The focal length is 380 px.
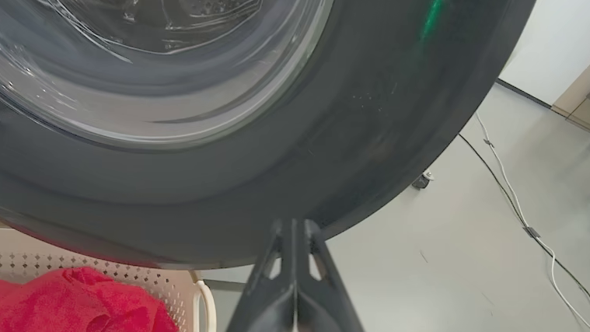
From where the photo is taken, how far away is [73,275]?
394 mm

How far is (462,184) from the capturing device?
1.33 m

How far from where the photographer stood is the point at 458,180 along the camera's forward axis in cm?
133.1

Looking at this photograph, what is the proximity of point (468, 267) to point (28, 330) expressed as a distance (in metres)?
0.92

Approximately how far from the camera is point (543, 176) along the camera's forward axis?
1.86 metres

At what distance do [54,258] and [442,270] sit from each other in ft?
2.60

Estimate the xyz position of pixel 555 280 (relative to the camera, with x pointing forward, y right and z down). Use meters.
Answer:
(1.116, 0.782, 0.345)

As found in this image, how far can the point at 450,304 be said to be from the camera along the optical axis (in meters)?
0.81

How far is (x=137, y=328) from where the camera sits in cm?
39.3

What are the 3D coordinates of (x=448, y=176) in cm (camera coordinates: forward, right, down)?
(132.3, 53.9, 4.1)

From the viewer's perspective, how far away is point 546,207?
1.54 metres

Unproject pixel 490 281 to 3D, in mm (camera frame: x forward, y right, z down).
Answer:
(950, 496, 295)

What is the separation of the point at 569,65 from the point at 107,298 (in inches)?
147.14

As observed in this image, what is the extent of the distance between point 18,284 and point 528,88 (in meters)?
3.73

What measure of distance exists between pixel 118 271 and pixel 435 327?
0.60 meters

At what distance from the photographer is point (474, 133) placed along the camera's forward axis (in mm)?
1870

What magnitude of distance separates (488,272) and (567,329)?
24.3 centimetres

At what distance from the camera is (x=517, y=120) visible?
99.25 inches
